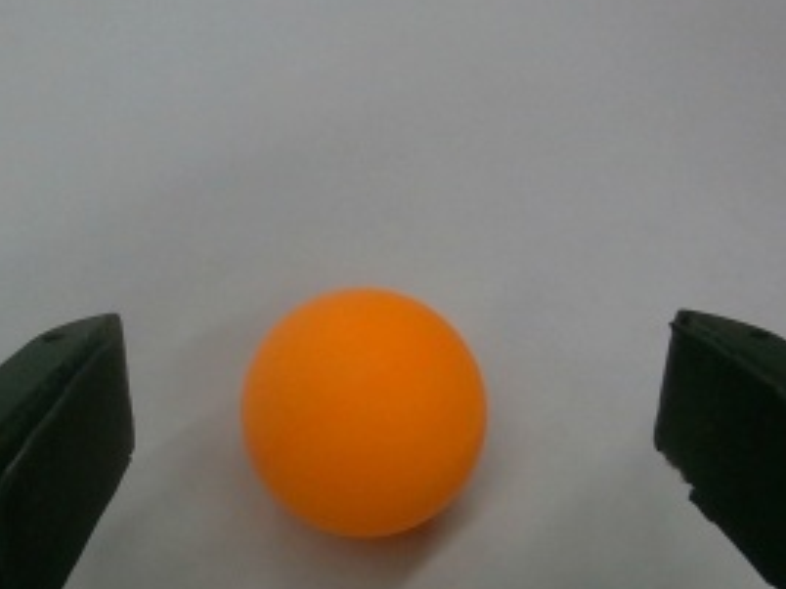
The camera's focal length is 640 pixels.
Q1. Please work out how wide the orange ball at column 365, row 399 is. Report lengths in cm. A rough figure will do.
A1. Around 4 cm.

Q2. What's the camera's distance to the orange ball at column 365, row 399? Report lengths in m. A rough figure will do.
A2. Around 0.09 m.

